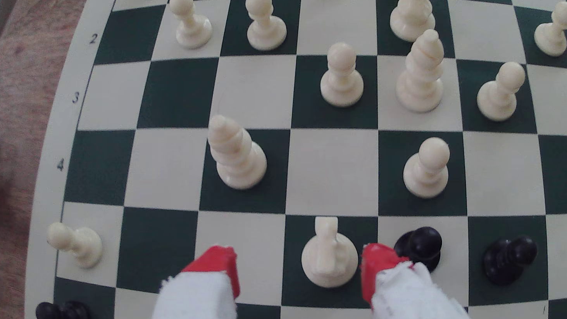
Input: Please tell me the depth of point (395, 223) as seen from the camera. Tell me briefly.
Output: The distance between the lens and point (395, 223) is 18.7 centimeters.
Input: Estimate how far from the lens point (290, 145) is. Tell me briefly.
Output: Point (290, 145) has a depth from the camera of 20.4 centimeters.
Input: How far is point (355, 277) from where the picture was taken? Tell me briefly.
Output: Point (355, 277) appears at a camera distance of 18.1 centimeters.
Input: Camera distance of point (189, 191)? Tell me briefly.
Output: In this image, the depth of point (189, 191) is roughly 20.3 centimeters.
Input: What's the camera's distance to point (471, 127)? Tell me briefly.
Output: Point (471, 127) appears at a camera distance of 19.5 centimeters.
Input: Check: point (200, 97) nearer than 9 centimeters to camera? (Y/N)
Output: N
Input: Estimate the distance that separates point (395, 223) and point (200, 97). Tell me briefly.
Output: The estimated distance from point (200, 97) to point (395, 223) is 10.4 centimeters.
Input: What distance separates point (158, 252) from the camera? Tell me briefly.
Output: From the viewpoint of this photo, point (158, 252) is 19.6 centimeters away.
